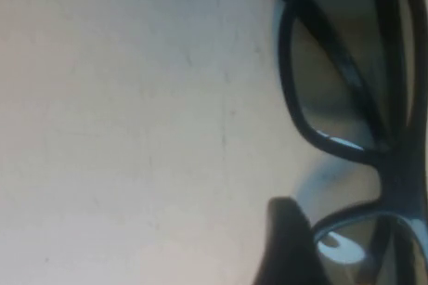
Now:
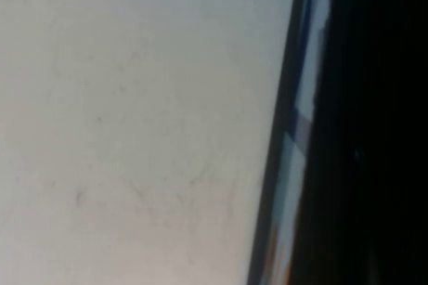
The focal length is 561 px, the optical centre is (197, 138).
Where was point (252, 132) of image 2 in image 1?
out of view
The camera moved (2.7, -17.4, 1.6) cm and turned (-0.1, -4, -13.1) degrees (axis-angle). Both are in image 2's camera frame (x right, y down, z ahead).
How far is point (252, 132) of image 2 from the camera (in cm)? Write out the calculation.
In image 1: out of view, so can't triangulate
Depth ~ 14.7 cm
